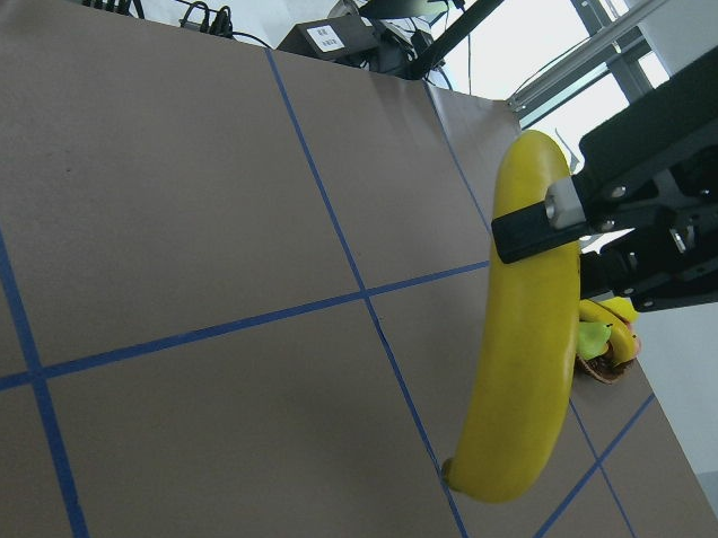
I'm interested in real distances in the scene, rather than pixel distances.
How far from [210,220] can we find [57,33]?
0.245m

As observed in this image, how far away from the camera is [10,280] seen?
41.7 cm

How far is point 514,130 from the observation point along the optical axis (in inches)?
51.71

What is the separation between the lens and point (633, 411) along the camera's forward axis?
3.649 feet

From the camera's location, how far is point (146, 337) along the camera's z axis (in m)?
0.472

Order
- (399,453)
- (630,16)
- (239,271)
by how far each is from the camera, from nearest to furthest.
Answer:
(239,271), (399,453), (630,16)

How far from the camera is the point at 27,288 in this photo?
1.389 ft

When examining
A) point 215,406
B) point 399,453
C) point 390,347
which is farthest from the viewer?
point 390,347

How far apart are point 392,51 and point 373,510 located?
3.167ft

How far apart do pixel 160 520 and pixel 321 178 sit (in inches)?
18.35

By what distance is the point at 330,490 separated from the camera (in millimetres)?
536

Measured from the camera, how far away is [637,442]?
105.8 centimetres

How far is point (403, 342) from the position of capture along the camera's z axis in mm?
708

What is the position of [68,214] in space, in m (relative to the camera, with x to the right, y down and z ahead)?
(-0.261, -0.049, 0.470)

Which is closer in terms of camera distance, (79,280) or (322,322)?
(79,280)

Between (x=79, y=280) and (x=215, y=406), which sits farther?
(x=215, y=406)

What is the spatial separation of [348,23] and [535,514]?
940 mm

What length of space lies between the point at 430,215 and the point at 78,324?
0.591 m

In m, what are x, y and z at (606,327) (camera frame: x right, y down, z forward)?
(0.453, 0.107, 0.957)

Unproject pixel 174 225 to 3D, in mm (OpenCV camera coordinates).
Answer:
(-190, -45, 541)

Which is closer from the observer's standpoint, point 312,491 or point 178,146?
point 312,491

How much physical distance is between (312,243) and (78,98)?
29.7 cm

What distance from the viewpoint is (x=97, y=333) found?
1.461 ft
